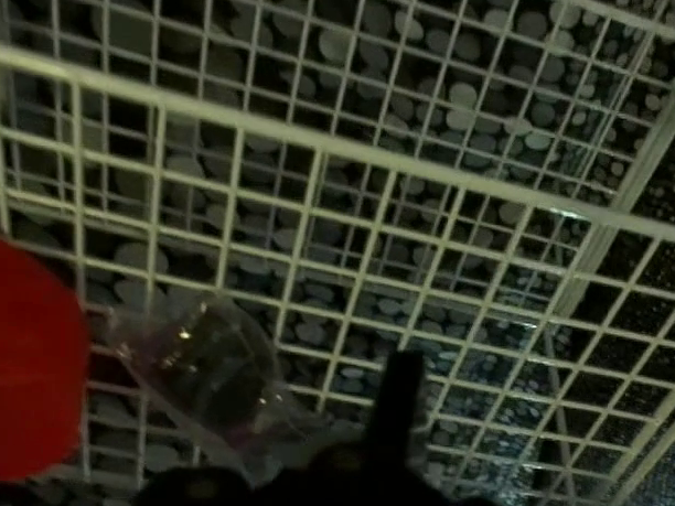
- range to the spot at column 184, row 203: 0.591 m
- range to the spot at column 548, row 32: 0.490 m
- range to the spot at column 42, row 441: 0.353 m
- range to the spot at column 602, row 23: 0.478 m
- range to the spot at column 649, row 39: 0.450 m
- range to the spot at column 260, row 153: 0.563 m
